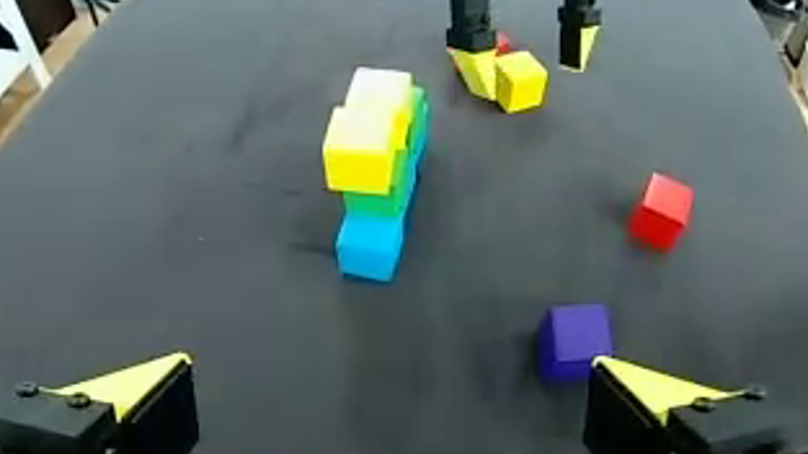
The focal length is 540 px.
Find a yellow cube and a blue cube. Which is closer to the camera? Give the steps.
Yellow cube: pixel (360, 130), depth ≈ 25.7 cm
Blue cube: pixel (373, 238), depth ≈ 28.6 cm
Depths: 25.7 < 28.6
Closer to the camera: yellow cube
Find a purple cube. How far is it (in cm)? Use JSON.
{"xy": [574, 336], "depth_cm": 24.7}
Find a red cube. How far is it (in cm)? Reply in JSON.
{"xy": [659, 217], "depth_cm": 29.7}
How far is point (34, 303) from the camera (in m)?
0.287
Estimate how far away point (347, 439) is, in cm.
24.4
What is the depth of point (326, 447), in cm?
24.1
